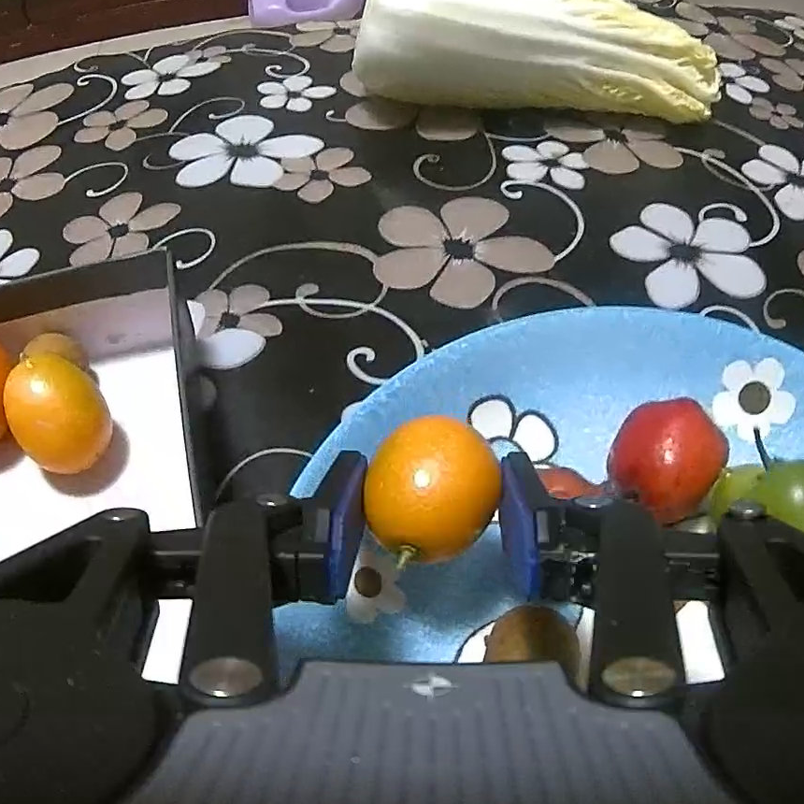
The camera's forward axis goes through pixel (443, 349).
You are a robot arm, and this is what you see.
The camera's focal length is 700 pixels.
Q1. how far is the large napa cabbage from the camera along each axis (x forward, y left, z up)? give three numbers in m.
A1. (0.332, -0.048, 0.133)

